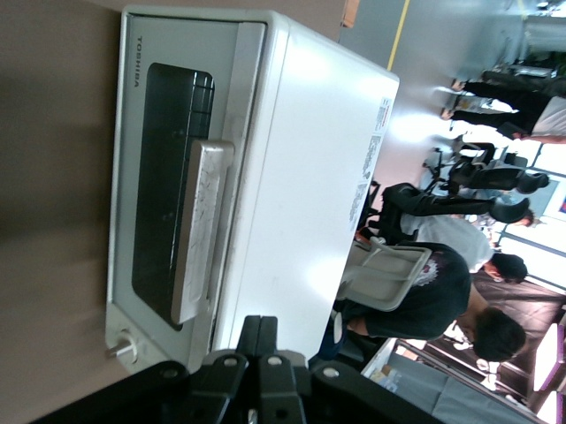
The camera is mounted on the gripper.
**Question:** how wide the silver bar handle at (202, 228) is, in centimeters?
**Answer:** 2.5 centimeters

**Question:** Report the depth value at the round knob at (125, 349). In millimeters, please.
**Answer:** 348 millimeters

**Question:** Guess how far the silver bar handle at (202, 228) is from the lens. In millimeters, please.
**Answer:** 229 millimeters

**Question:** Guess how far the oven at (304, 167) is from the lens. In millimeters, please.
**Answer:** 268 millimeters

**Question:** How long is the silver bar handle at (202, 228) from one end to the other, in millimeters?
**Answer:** 131 millimeters

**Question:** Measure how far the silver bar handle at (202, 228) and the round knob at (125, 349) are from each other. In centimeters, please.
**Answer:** 20.8 centimeters

